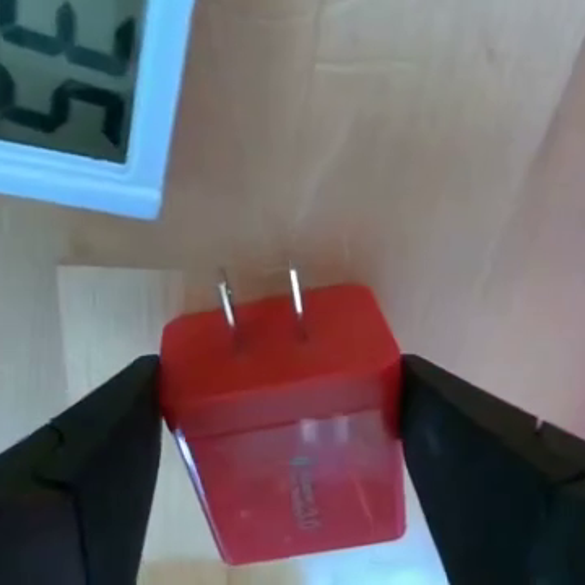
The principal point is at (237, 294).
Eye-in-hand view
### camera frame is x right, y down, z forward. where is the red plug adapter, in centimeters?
[0.9, 2.2, 9.7]

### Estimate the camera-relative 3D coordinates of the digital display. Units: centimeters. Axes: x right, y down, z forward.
[-2.6, -2.9, 7.8]

